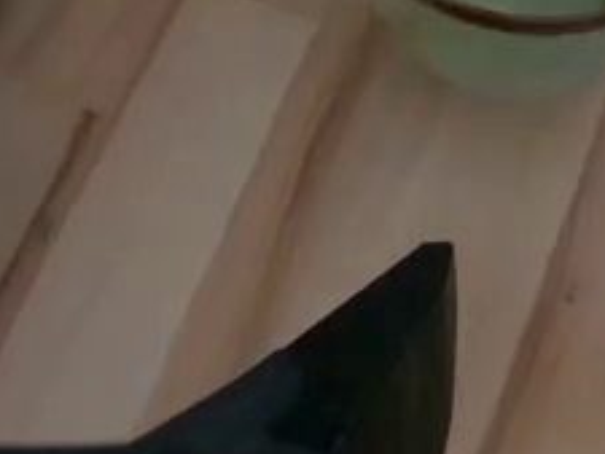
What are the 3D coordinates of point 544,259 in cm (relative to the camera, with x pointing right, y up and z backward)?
(7.2, -1.0, -25.5)

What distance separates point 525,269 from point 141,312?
11.2 centimetres

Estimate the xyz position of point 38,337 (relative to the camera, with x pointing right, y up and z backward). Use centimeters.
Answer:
(-7.2, -3.0, -27.7)

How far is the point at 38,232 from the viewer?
0.920 ft

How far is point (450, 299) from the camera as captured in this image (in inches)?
3.84

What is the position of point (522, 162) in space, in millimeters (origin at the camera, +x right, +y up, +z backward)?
(67, 19, -259)

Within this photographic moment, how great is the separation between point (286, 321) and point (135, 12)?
0.11 metres

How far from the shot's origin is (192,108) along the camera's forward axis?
0.28m

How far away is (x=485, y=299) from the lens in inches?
10.12

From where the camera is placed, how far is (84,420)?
0.893 feet

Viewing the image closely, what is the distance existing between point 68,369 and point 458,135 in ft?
0.42

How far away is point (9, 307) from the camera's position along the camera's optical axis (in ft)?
0.92

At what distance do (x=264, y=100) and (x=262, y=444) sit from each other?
0.22m

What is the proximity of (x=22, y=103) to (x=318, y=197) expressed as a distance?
0.09 meters

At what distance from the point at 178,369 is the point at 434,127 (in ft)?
0.33

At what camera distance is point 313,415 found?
0.221ft

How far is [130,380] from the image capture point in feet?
0.89

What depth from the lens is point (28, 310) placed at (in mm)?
278
